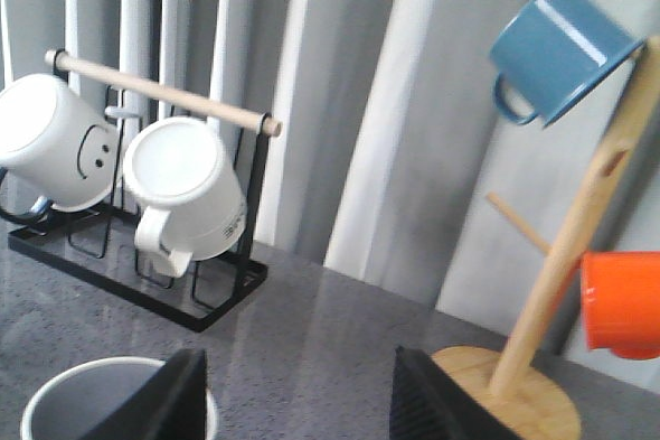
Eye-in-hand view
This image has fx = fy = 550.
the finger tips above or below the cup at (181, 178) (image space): Below.
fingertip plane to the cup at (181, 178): 12 inches.
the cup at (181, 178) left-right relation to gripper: Left.
